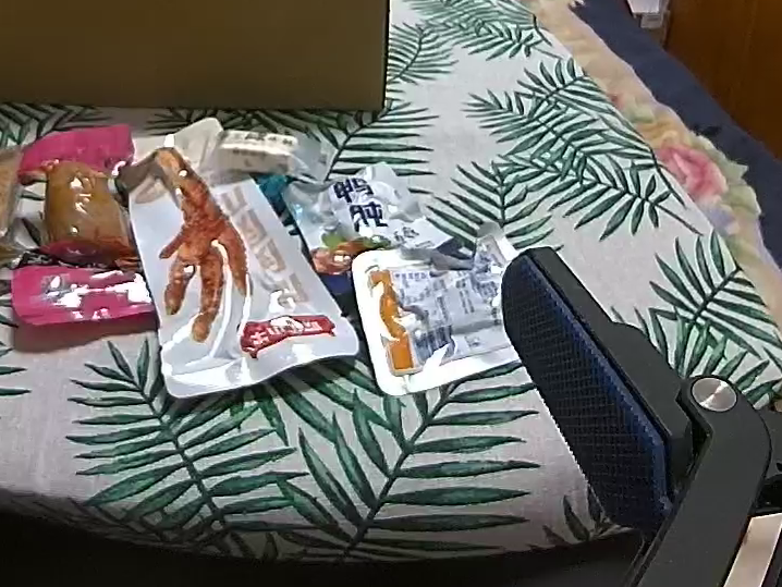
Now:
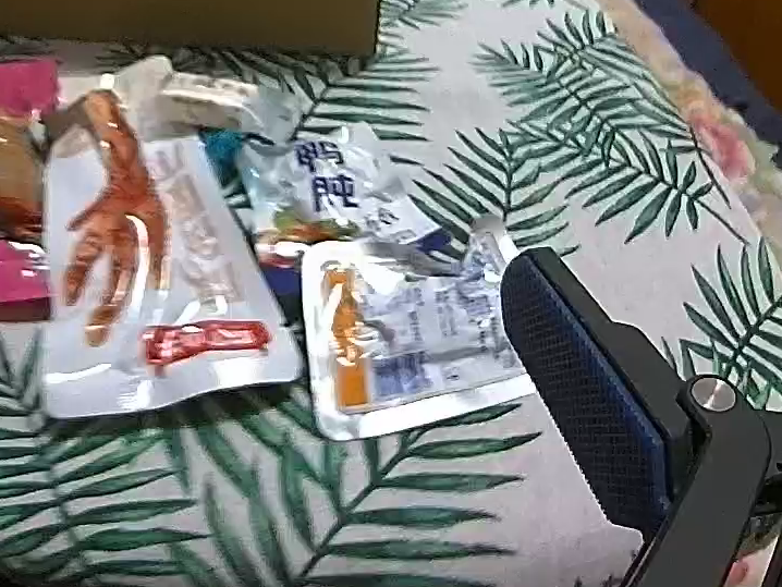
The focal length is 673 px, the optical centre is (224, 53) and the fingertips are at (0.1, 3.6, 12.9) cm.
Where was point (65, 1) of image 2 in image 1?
[116, 74]
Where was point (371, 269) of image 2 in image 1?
[405, 269]
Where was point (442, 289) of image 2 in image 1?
[459, 279]
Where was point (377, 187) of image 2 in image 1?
[400, 211]
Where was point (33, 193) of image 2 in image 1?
[124, 231]
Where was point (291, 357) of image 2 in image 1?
[351, 338]
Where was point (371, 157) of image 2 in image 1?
[393, 188]
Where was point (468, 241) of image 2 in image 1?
[475, 246]
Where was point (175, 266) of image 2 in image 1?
[254, 278]
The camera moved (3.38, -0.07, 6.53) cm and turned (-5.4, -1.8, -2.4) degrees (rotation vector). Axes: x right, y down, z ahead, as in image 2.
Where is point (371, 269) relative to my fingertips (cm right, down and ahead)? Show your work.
Match in image 1: (405, 269)
Lens distortion: too large to triangulate
Depth ≈ 20.8 cm
Right of the camera ≈ 4.8 cm
Down from the camera ≈ 7.0 cm
Offset = (right, down, depth) - fingertips = (4.8, 7.0, 20.8) - (0.1, 3.6, 12.9) = (4.7, 3.4, 7.9) cm
Between the fingers? no
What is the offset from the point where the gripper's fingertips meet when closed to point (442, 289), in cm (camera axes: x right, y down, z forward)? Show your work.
Match in image 1: (459, 279)
Lens distortion: too large to triangulate
Depth ≈ 19.3 cm
Right of the camera ≈ 6.8 cm
Down from the camera ≈ 7.4 cm
Offset = (right, down, depth) - fingertips = (6.8, 7.4, 19.3) - (0.1, 3.6, 12.9) = (6.7, 3.8, 6.4) cm
Between the fingers? no
